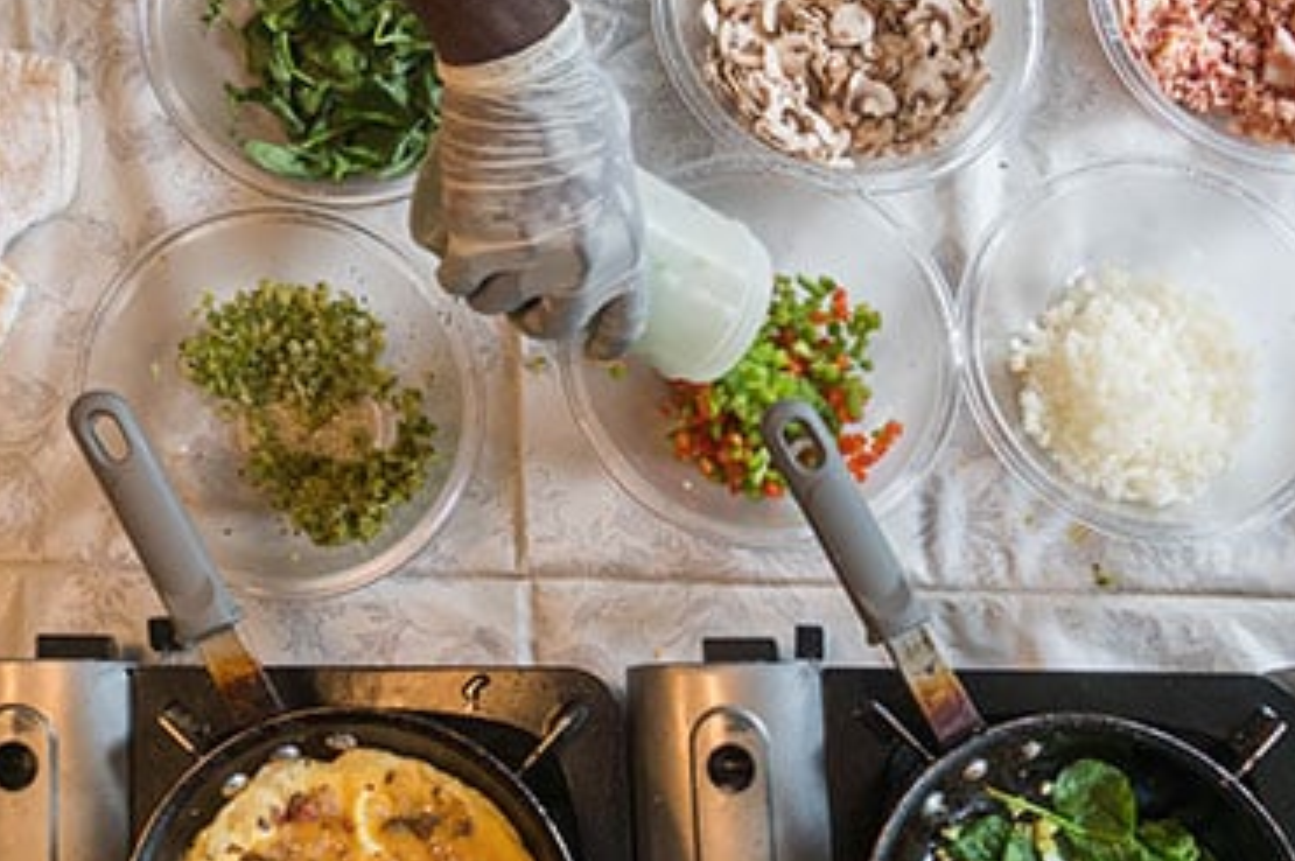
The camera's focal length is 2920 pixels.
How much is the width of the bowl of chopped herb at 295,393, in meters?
About 0.20 m.

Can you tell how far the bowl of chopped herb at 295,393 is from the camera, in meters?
1.44 m, roughly.

